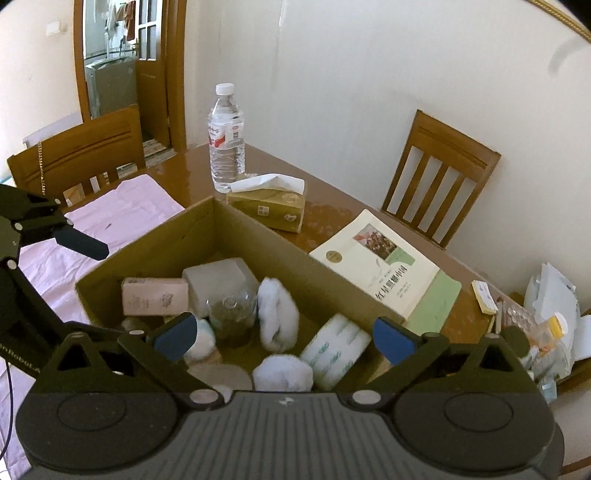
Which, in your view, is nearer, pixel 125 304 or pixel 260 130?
pixel 125 304

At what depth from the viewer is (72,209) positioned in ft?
1.400

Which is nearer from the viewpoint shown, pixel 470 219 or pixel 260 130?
pixel 470 219

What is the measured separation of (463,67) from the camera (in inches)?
22.93

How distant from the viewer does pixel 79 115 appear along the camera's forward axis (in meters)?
1.059

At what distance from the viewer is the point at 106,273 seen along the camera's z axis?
0.791ft

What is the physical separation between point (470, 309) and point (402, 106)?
72.5 centimetres

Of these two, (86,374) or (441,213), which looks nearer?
(86,374)

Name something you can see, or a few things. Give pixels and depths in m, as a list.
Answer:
- box (258, 236): 0.314 m

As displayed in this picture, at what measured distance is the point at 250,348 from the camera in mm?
294

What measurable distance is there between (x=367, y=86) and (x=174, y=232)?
851 millimetres

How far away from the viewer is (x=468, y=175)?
76.2 cm

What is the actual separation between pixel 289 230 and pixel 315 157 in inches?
30.71

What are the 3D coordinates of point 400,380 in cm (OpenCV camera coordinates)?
(2.7, 3.3, 6.2)

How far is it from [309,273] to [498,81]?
86.6 centimetres

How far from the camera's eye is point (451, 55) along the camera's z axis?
0.580 meters

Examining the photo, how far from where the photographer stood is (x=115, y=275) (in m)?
0.252

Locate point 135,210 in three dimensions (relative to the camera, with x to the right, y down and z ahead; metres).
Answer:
(-0.295, -0.080, 0.438)
